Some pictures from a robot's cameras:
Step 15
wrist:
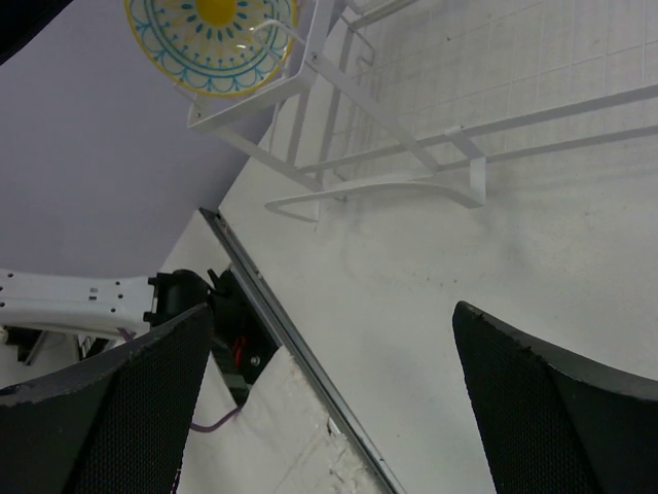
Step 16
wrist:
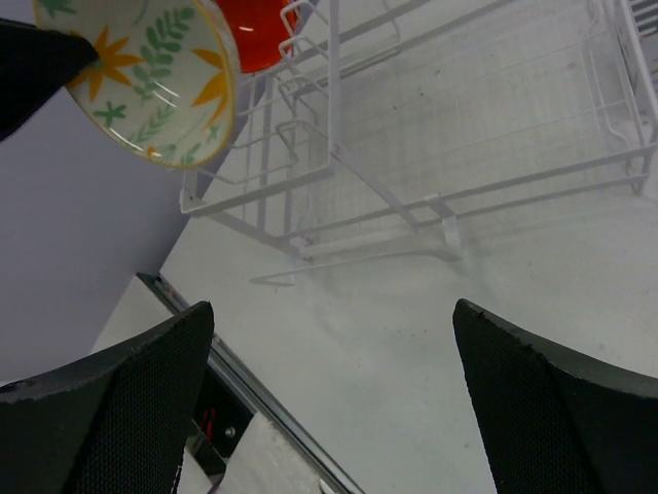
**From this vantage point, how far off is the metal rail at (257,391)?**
Around 0.556 metres

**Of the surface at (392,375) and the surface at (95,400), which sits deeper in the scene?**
The surface at (392,375)

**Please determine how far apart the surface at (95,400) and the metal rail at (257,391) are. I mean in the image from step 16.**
Around 0.510 metres

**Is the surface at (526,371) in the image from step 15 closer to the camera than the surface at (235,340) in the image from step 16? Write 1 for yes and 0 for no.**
1

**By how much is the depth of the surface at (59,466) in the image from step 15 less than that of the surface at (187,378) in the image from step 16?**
0.057 metres

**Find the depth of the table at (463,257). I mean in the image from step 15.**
Around 0.418 metres

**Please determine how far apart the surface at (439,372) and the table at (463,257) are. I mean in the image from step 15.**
Around 0.118 metres

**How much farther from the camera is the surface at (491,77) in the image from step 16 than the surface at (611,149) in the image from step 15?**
0.151 metres

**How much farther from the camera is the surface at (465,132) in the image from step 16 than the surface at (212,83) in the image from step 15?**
0.181 metres

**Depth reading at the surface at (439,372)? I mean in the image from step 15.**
Around 0.399 metres

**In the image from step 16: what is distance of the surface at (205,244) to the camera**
Around 0.697 metres

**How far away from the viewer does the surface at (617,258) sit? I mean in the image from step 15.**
Around 0.327 metres

